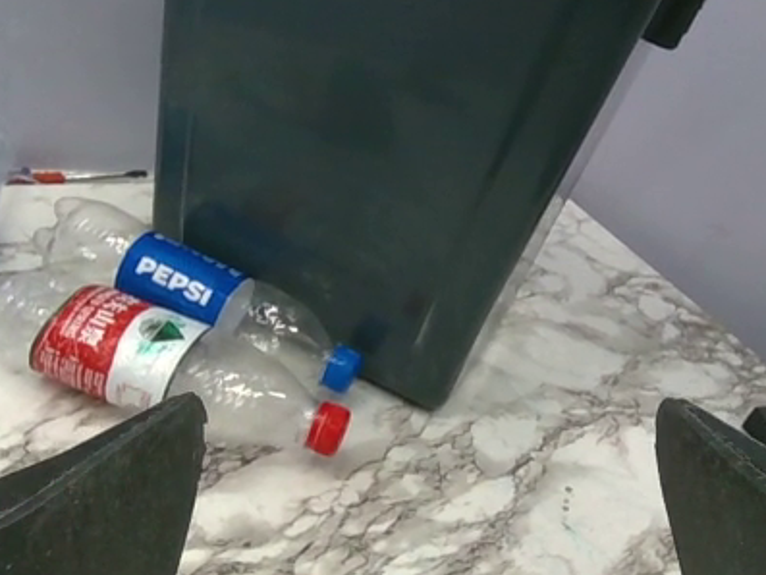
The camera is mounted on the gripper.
the red label located at 74,350 L-R distance from jaws	22.0 cm to the left
the red label located at 74,350 offset from the gripper tips along pointing direction	18.6 cm
the bottle located at 116,348 offset left or right of the gripper	19.6 cm to the left
the bottle located at 116,348 ahead of fingertips along the tool axis	18.9 cm
